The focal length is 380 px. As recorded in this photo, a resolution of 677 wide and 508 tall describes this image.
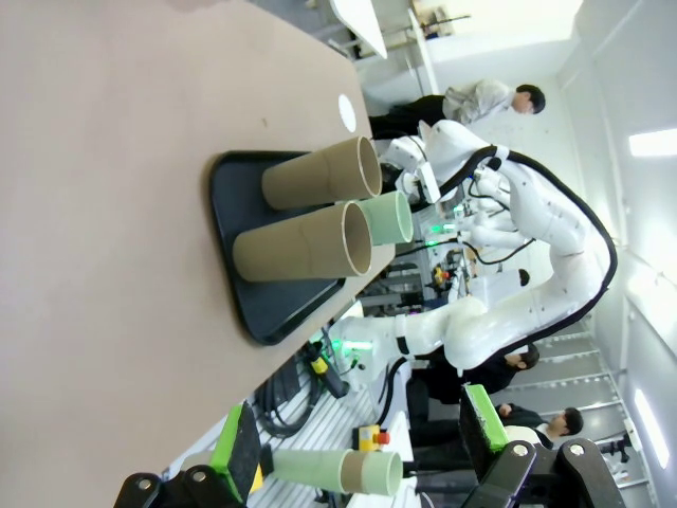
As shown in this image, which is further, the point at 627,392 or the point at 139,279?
the point at 627,392

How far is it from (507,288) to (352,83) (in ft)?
6.067

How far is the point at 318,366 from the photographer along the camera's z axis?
0.851 m

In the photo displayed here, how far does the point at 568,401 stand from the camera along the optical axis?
3.390 meters

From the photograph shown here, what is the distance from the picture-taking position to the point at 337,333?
40.73 inches

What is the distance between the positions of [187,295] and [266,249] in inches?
4.17

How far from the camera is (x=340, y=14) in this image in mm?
1054

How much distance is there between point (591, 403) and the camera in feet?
10.531

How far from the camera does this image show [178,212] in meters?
0.397

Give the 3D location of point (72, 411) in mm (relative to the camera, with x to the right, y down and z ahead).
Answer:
(-220, 125, 248)

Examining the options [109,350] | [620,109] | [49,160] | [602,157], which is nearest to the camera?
[49,160]

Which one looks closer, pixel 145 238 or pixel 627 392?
pixel 145 238

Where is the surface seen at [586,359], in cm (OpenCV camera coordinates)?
(297.6, 118.4, 384.6)

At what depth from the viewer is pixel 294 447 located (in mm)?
776

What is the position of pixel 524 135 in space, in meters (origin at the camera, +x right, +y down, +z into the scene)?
(2.344, -1.569, 4.302)

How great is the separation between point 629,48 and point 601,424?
354.9 cm

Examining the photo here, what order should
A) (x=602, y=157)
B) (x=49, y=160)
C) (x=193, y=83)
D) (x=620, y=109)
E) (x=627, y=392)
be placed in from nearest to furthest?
(x=49, y=160) < (x=193, y=83) < (x=620, y=109) < (x=627, y=392) < (x=602, y=157)

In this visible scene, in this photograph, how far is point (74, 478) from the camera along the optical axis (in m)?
0.228

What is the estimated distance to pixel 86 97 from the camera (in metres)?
0.289

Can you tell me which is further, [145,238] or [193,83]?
[193,83]

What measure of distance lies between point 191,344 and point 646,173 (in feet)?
12.438

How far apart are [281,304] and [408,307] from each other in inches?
81.24

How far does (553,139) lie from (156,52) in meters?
4.937
